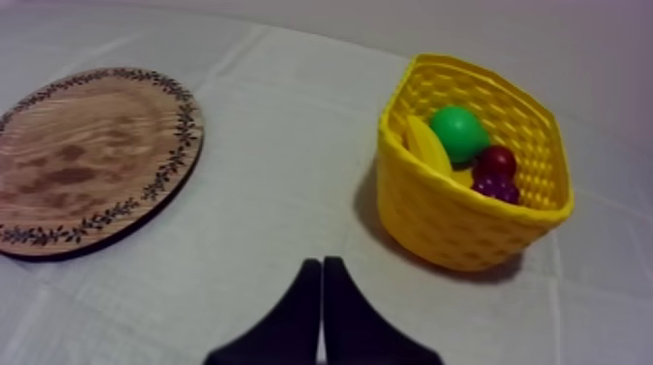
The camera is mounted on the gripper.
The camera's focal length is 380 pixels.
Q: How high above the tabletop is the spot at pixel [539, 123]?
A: 3.3 inches
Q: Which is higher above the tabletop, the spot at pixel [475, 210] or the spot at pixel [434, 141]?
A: the spot at pixel [475, 210]
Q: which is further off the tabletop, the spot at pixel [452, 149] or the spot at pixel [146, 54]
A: the spot at pixel [452, 149]
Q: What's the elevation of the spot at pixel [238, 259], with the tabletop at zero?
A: 0.0 inches
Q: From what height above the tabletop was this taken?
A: 10.6 inches
